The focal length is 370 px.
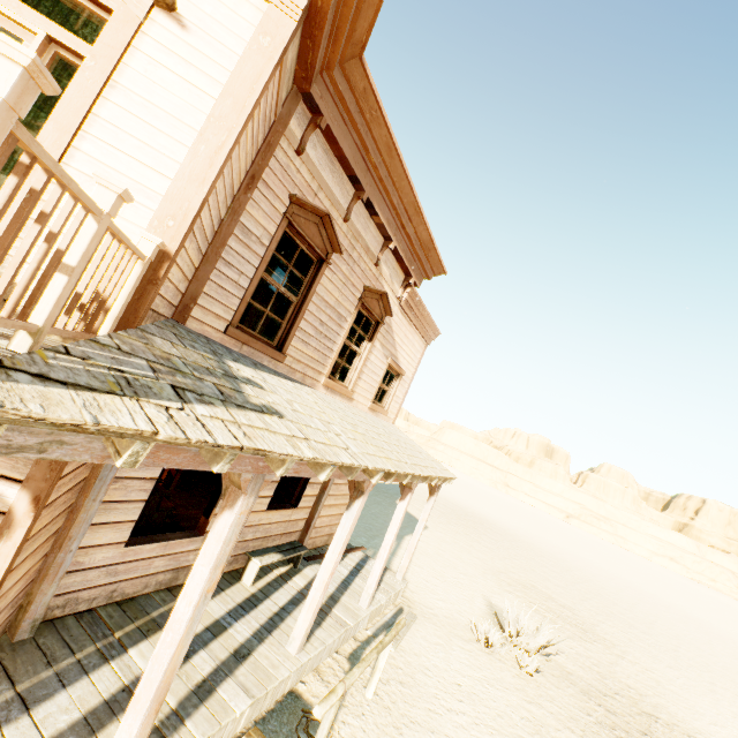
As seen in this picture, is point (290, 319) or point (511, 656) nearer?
point (290, 319)

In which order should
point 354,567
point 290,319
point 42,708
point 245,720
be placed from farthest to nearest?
point 354,567
point 290,319
point 245,720
point 42,708

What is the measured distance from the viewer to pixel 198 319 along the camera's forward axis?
14.6ft

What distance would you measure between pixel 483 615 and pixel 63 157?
1310 cm

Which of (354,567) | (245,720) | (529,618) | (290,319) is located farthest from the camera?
(529,618)

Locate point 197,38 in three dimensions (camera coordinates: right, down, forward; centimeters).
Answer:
(-147, -284, 317)

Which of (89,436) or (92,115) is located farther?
(92,115)

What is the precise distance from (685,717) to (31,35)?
1763cm

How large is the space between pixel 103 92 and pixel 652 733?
47.2 ft

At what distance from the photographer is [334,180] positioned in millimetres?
5680

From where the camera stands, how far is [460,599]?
36.7ft

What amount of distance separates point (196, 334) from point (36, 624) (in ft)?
11.1

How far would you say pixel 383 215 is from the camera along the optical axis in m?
6.69

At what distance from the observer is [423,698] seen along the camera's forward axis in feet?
20.1

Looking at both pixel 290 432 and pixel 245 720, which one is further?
pixel 245 720

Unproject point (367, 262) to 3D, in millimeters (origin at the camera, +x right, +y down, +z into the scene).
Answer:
(-33, -2058, 7121)

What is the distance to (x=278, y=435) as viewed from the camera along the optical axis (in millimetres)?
3146

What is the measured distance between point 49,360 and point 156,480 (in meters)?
3.39

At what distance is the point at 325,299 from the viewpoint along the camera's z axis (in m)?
6.40

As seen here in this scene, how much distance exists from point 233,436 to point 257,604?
4.85 m

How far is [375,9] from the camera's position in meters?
3.96

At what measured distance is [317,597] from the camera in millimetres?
5234

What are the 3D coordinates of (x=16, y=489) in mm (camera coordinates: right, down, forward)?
(-2696, 922, 2824)
